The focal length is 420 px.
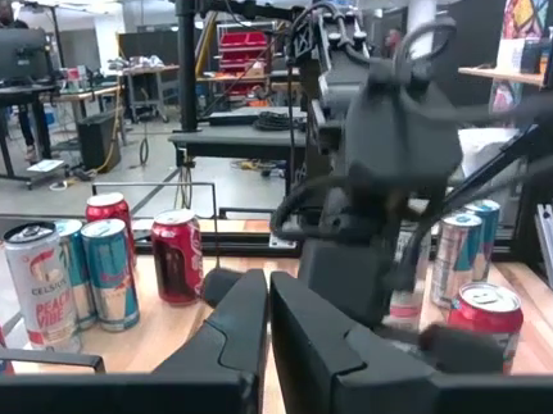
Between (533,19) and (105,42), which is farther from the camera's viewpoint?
(105,42)

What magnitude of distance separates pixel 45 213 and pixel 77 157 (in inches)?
58.03

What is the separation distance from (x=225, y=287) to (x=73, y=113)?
15.960ft

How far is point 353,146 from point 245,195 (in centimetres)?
322.4

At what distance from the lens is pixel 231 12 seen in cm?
116.8

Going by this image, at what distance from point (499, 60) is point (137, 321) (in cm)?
323.7

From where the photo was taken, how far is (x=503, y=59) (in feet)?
9.740

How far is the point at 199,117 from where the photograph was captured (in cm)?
132.5

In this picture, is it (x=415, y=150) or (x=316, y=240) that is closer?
(x=415, y=150)

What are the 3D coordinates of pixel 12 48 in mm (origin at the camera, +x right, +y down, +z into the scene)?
(-2432, -1471, 3577)

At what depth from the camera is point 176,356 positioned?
0.060 m

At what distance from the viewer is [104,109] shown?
4971 mm

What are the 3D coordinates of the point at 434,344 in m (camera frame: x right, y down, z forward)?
(0.093, 0.082, 0.257)

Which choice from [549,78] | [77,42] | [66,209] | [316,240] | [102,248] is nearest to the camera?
[316,240]

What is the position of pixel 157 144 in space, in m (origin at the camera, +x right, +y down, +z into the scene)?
(-1.517, -0.796, 5.141)

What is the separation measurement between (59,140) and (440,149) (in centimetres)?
524.6

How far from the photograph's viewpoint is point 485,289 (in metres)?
0.466

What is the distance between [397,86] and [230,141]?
93.8 cm

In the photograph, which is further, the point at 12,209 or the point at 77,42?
the point at 77,42

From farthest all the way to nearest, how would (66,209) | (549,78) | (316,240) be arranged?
(66,209)
(549,78)
(316,240)

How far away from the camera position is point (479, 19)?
4563 mm

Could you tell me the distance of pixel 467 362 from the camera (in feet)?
0.799

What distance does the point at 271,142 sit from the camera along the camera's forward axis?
1129 millimetres
